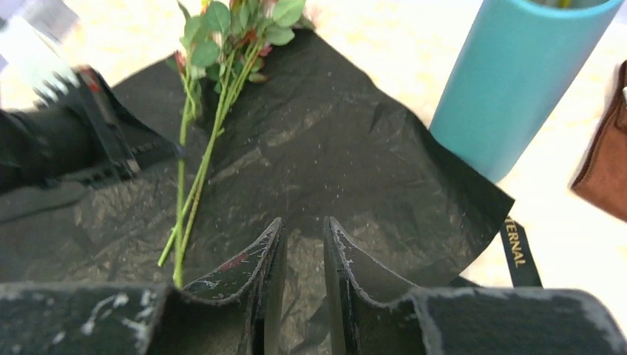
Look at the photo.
**From this vantage point, how far off is point (416,194)? Use m. A rough figure will do.**
0.35

**From this vantage point, how far off is point (236,227)? Use m. A rough figure will do.**
0.38

**From this vantage point, how far off is point (432,92)? Use m. A rough figure will do.**
0.42

**From this vantage point, how far off is point (300,218)? Use m. A rough figure will do.**
0.37

**From this vantage point, how far off is point (347,90)? Use m. A rough figure will do.**
0.44

